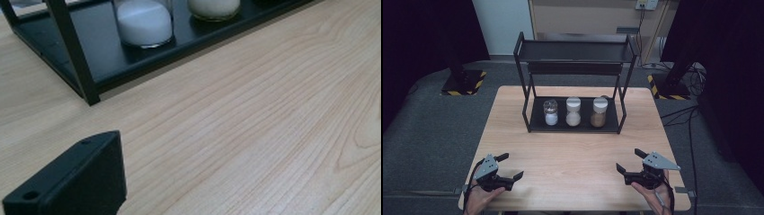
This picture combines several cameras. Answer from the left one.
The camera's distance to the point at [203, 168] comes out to 0.19 meters.
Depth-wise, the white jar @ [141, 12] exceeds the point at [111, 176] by 0.19 meters.
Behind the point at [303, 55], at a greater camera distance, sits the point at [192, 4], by 0.05 meters.
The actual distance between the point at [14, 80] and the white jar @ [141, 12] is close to 0.13 meters.
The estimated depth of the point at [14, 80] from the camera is 0.29 meters.
